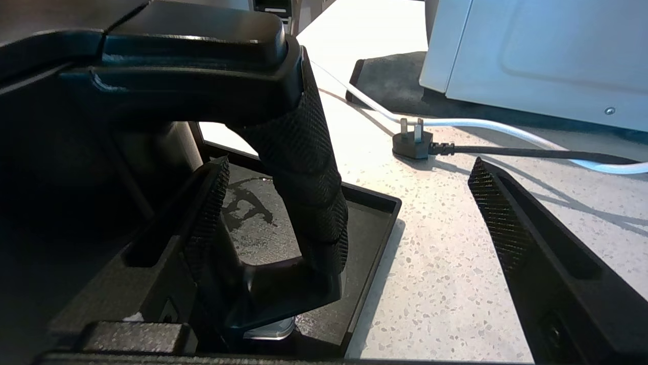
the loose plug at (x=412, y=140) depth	32.1 centimeters
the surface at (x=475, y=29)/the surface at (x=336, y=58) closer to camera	The surface at (x=475, y=29)
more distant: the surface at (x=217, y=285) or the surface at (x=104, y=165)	The surface at (x=217, y=285)
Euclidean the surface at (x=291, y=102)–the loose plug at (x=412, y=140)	25.7 centimeters
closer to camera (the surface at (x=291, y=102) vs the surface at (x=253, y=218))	The surface at (x=291, y=102)
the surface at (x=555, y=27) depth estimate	29.2 centimeters
